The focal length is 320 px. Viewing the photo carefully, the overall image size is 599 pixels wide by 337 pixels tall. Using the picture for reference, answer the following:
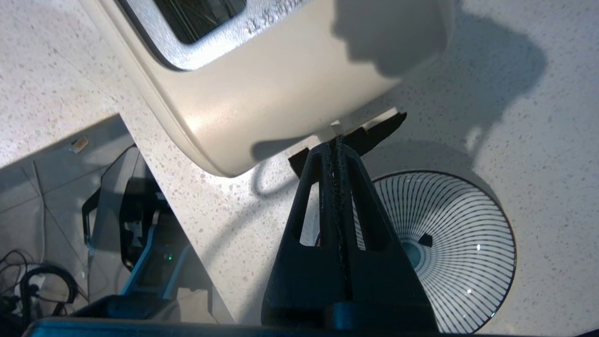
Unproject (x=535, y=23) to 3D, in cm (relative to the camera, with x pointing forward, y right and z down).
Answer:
(26.5, 20.1, -12.4)

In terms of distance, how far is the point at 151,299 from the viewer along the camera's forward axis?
0.784m

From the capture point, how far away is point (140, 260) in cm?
90.7

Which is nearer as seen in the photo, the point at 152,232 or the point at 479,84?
the point at 479,84

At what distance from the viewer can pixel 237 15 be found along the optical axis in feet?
0.387

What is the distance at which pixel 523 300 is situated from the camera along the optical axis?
32.3cm

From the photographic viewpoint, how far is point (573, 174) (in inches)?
11.53

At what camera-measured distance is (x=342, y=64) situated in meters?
0.119

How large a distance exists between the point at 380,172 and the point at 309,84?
7.62 inches

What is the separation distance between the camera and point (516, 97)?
10.97 inches

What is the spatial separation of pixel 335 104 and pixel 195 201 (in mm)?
219

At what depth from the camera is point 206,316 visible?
1.210 m

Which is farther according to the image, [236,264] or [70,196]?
[70,196]

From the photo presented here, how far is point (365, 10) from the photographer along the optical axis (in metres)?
0.114

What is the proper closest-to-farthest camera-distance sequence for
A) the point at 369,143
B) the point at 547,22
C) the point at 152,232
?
the point at 369,143 → the point at 547,22 → the point at 152,232

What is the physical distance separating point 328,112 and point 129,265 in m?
1.076

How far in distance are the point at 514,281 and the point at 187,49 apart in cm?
36.6

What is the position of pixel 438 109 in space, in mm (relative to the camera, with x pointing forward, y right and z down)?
(282, 125, -54)

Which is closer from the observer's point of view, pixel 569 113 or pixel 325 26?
pixel 325 26

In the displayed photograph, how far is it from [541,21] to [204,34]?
0.291m

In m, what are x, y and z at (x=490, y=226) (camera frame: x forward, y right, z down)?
(0.283, 0.173, 0.053)

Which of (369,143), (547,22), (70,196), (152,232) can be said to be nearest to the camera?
(369,143)

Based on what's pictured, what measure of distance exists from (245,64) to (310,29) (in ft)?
0.089
